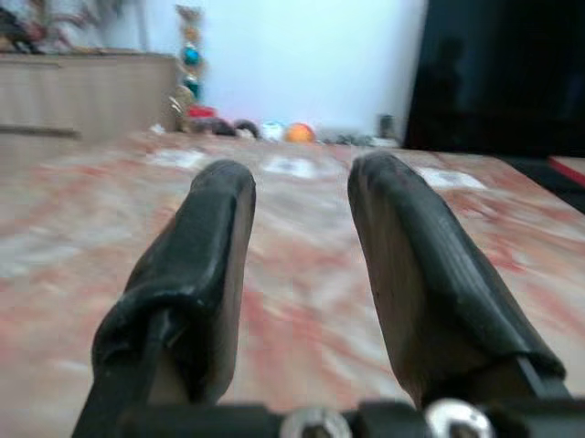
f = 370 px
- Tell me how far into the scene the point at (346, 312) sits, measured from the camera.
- 11.7 in
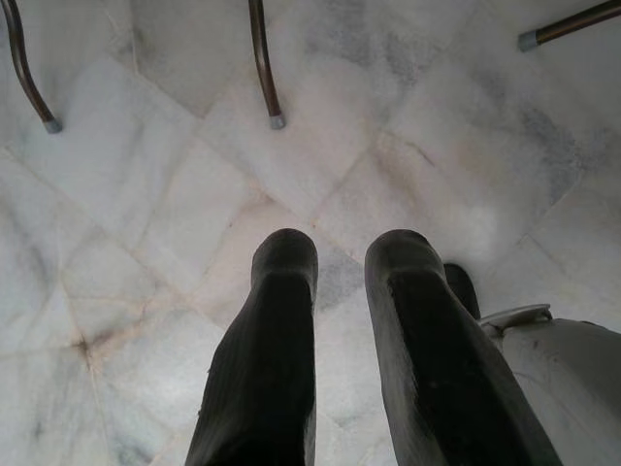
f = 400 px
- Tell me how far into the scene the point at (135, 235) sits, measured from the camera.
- 26.4 in
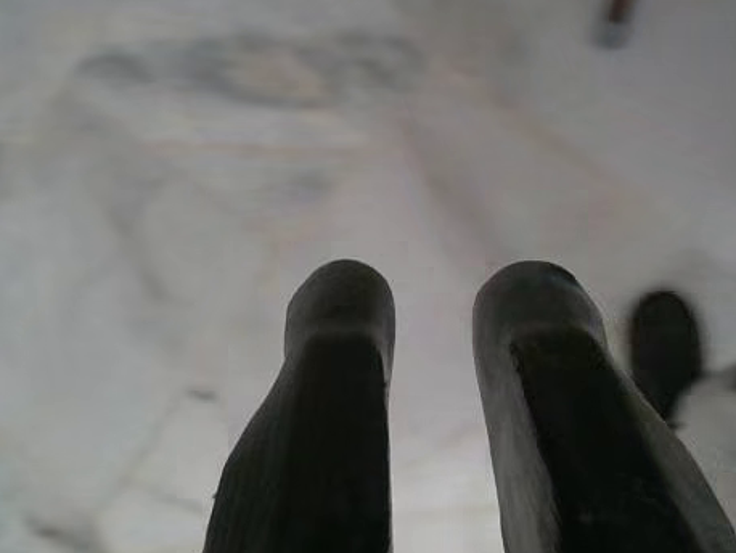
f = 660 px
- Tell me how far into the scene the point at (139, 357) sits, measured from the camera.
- 25.7 in
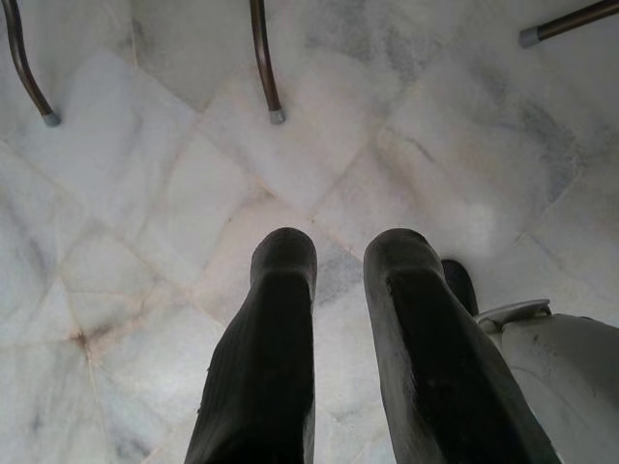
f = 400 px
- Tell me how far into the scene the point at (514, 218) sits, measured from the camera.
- 22.4 in
